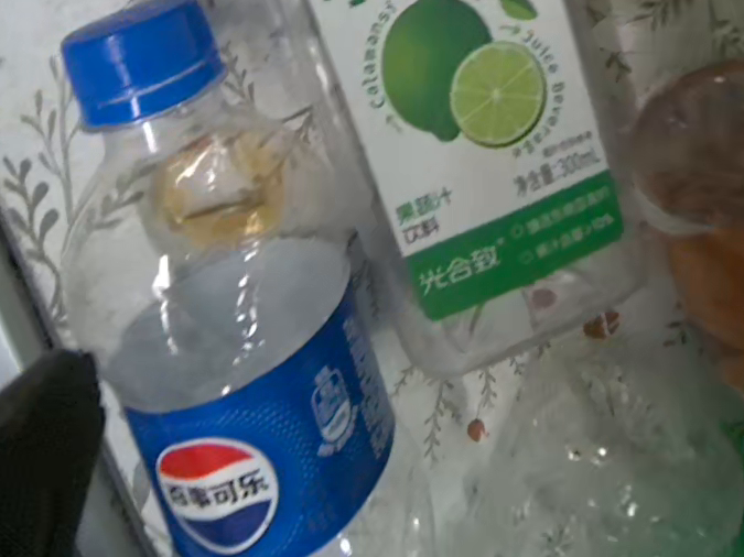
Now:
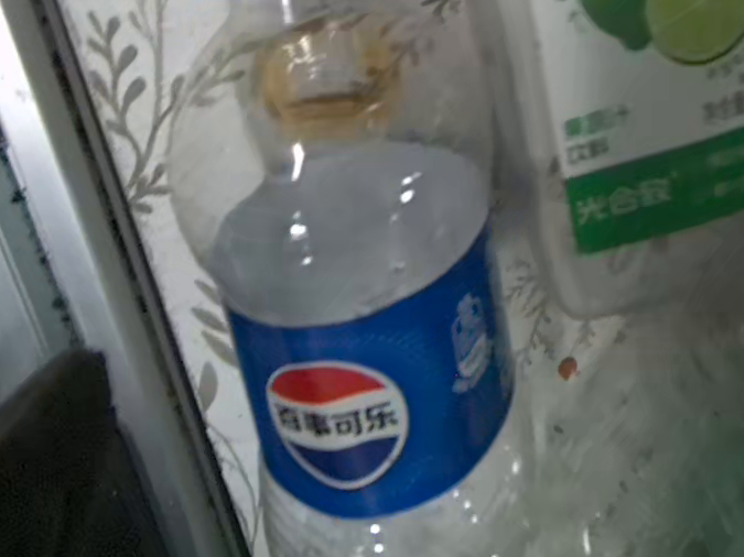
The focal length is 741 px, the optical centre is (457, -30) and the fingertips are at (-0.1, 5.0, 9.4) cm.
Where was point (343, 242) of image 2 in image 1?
[214, 332]
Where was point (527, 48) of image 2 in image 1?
[354, 151]
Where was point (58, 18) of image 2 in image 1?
out of view
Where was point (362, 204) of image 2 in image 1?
[236, 296]
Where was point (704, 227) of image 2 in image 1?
[536, 284]
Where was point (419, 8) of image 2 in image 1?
[287, 121]
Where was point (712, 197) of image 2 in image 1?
[537, 257]
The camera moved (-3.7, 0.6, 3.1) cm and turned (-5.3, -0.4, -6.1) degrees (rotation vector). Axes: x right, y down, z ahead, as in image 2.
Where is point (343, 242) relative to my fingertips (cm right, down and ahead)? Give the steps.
Same point in image 1: (214, 332)
Lens distortion: small
Corrected for the turn = (214, 332) rotated by (5.3, 0.4, 6.1) degrees = (197, 224)
Parallax in x = 197 - 343 = -146 px
Pixels from centre = 197 - 457 = -260 px
Depth = (focal length · move right - pixels from centre · move ahead) / parallax = (741 · (-3.7) - (-260) · 3.1) / (-146) = (-2741.7 - (-806)) / (-146) = -1935.7 / (-146) = 13.3 cm
Right of the camera ≈ -2.0 cm
Down from the camera ≈ 4.6 cm
Offset = (right, down, depth) - fingertips = (-2.0, 4.6, 13.3) - (-0.1, 5.0, 9.4) = (-1.9, -0.4, 3.9) cm
Is that point where the fingertips would close? no
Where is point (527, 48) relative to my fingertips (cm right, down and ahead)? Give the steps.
Same point in image 1: (354, 151)
Lens distortion: small
Corrected for the turn = (354, 151) rotated by (5.3, 0.4, 6.1) degrees = (346, 68)
Parallax in x = 346 - 527 = -181 px
Pixels from centre = 346 - 457 = -111 px
Depth = (focal length · move right - pixels from centre · move ahead) / parallax = (741 · (-3.7) - (-111) · 3.1) / (-181) = (-2741.7 - (-344.1)) / (-181) = -2397.6 / (-181) = 13.2 cm
Right of the camera = (x - centre x) · depth / focal length = (527 - 457) · 13.2 / 741 = 1.2 cm
Down from the camera = (y - centre y) · depth / focal length = (48 - (-30)) · 13.2 / 741 = 1.4 cm
Offset = (right, down, depth) - fingertips = (1.2, 1.4, 13.2) - (-0.1, 5.0, 9.4) = (1.3, -3.6, 3.8) cm
Is that point where the fingertips would close? no
